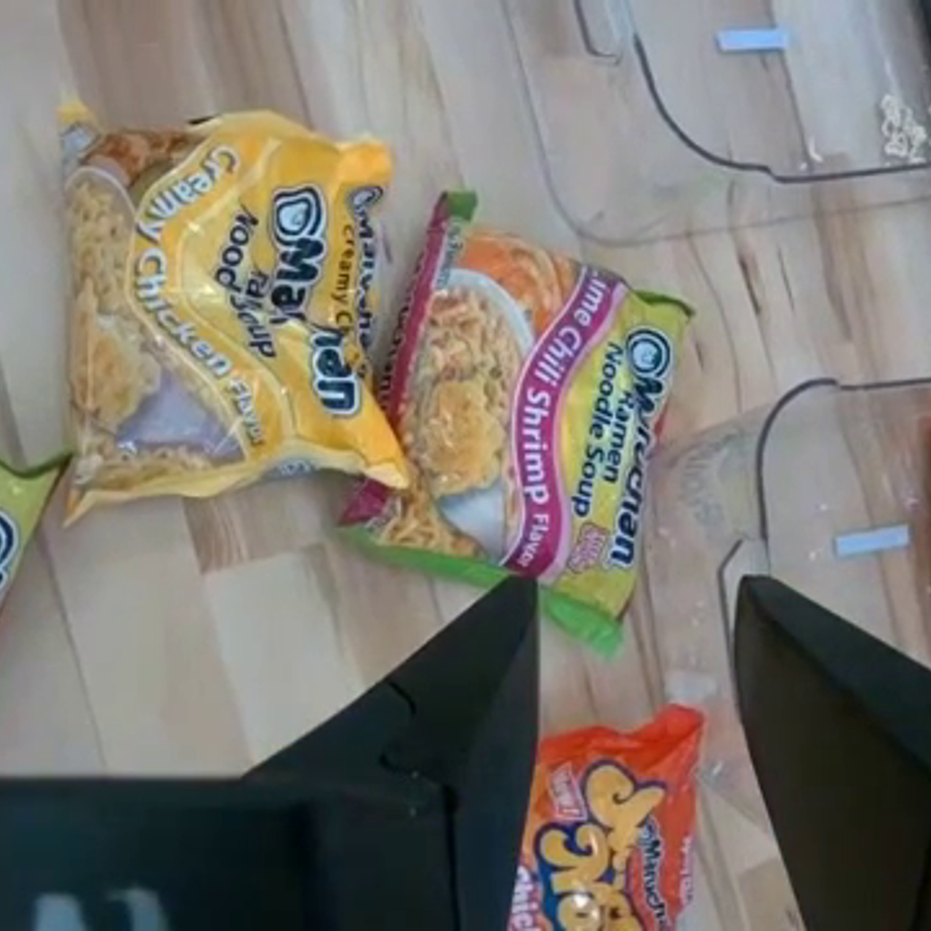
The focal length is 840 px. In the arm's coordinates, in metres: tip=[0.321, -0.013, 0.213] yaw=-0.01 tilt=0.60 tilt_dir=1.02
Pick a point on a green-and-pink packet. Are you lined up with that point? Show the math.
Green-and-pink packet: pixel (510, 389)
Going straight down, the gripper lands at: (395, 600)
Gap right in the picture ~ 0.032 m
Gap up in the picture ~ 0.076 m
Picture right, in the arm's axes = (cos(yaw), sin(yaw)) = (cos(-0.01), sin(-0.01)) = (1.000, -0.010)
Picture up, in the arm's axes = (-sin(yaw), cos(yaw)) = (0.010, 1.000)
Move = gap right * picture right + gap up * picture up = 0.032 * (1.000, -0.010) + 0.076 * (0.010, 1.000) = (0.033, 0.076) m
Goal = tip + move = (0.321, -0.013) + (0.033, 0.076) = (0.354, 0.063) m
Length of the move = sqrt(0.033**2 + 0.076**2) = 0.083 m
Lined up (within 0.02 m)? 0.083 >= 0.02, so no
